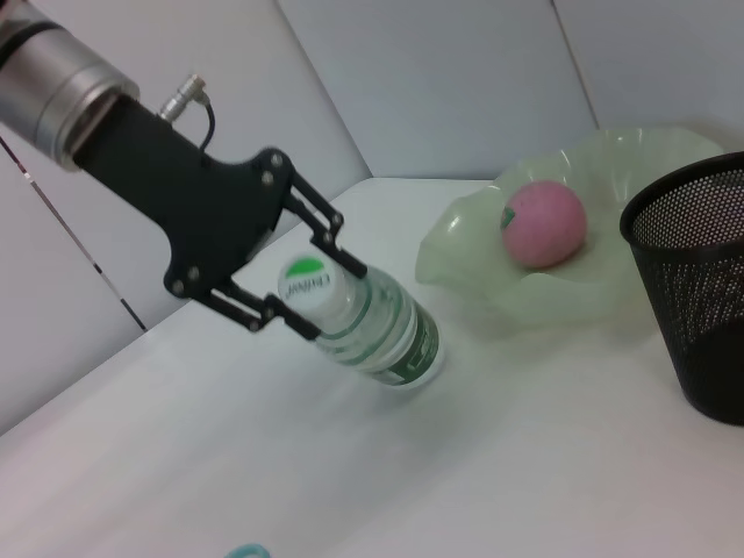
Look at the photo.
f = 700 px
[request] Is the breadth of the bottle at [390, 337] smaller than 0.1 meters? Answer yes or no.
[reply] yes
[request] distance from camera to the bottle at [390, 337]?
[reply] about 0.440 meters
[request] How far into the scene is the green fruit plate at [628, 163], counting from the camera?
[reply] about 0.541 meters
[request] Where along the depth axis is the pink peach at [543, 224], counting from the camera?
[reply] about 0.512 meters
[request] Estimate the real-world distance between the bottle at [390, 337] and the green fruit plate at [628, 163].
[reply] about 0.244 meters
